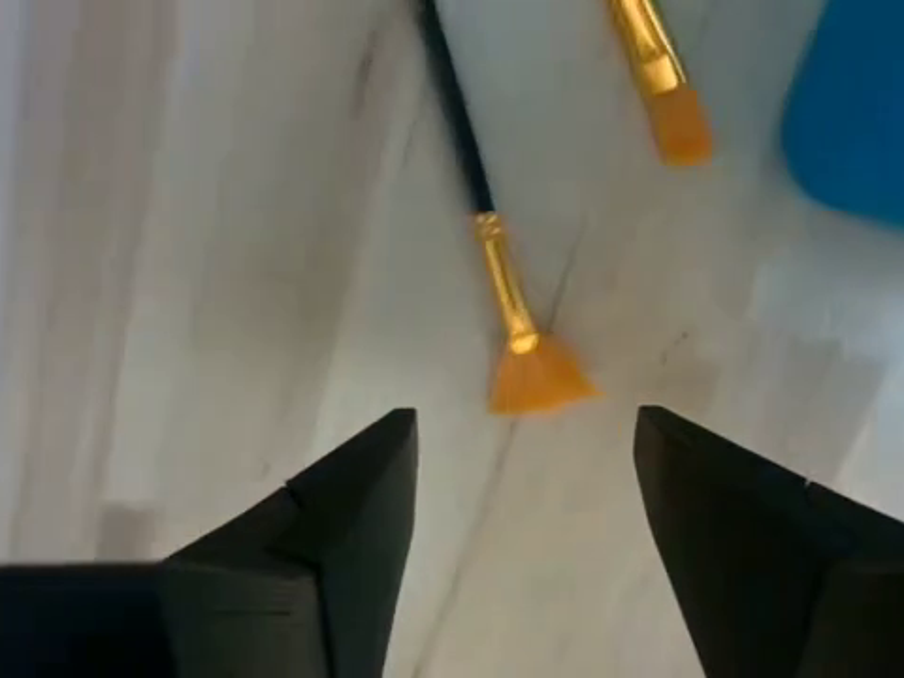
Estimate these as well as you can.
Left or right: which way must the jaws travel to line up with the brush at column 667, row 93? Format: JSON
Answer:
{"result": "right"}
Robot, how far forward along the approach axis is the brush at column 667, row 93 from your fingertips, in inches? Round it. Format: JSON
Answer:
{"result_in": 2}
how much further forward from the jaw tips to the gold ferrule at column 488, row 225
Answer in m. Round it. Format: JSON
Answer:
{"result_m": 0.04}
